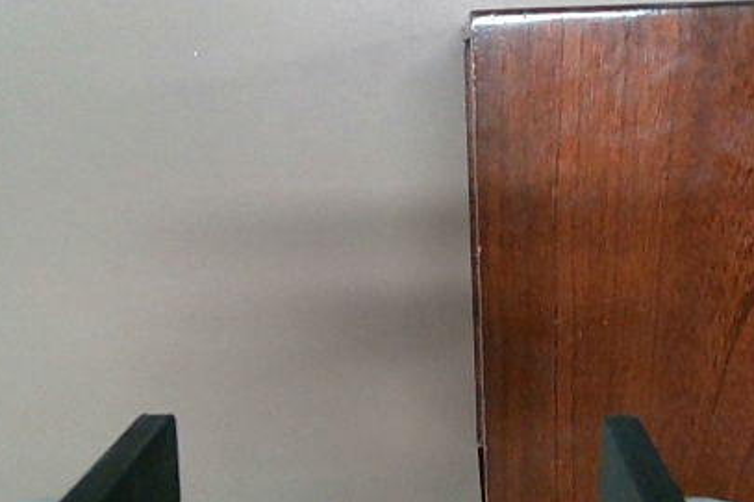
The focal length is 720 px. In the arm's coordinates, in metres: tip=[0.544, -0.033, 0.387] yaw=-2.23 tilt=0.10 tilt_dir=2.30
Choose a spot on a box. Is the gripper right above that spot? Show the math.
Box: at (747, 295)
Spot straight below the gripper: (433, 156)
Error right in the image ≈ 0.160 m
Error up in the image ≈ -0.037 m
Image right, in the arm's axes = (cos(yaw), sin(yaw)) = (cos(-2.23), sin(-2.23)) = (-0.612, -0.790)
Image up, in the arm's axes = (-sin(yaw), cos(yaw)) = (0.790, -0.612)
Move = error right * image right + error up * image up = 0.160 * (-0.612, -0.790) + (-0.037) * (0.790, -0.612) = (-0.127, -0.104) m
Target = tip + move = (0.544, -0.033) + (-0.127, -0.104) = (0.417, -0.137) m
Length of the move = sqrt((-0.127)^2 + (-0.104)^2) = 0.164 m
Lined up (within 0.02 m)? 0.164 >= 0.02, so no
